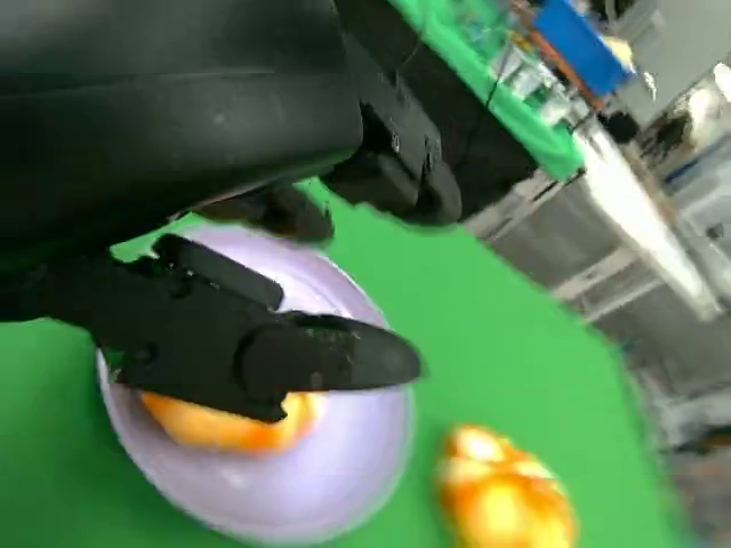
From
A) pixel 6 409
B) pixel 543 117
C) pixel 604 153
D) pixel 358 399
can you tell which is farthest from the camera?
pixel 604 153

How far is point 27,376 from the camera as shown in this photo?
0.208 m

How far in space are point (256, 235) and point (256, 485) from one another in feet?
0.555

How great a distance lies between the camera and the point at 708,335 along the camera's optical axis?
1911 mm

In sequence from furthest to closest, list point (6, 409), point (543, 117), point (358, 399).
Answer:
point (543, 117), point (358, 399), point (6, 409)

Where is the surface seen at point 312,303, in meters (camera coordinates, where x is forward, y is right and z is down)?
(0.335, -0.044, 0.020)

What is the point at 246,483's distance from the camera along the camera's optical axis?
0.234m

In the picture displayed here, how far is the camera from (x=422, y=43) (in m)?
0.831

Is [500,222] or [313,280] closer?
[313,280]

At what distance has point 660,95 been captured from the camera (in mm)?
1169

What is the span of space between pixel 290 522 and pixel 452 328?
26.8 cm

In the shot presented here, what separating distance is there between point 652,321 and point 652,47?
1199 millimetres

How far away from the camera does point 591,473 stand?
462 millimetres

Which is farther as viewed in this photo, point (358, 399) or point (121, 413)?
point (358, 399)

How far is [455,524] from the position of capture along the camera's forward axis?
0.304 m

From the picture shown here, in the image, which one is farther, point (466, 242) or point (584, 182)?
point (584, 182)

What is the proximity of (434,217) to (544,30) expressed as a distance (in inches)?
39.55

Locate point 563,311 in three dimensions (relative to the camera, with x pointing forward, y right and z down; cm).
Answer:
(67.1, 28.7, 5.3)

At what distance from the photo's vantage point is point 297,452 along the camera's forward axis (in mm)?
263

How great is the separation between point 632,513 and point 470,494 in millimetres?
287

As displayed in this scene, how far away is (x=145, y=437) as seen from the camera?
21.0cm

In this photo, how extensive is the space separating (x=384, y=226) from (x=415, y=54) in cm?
51.9

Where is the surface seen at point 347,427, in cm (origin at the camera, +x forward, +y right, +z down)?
(29.3, -1.6, 9.9)
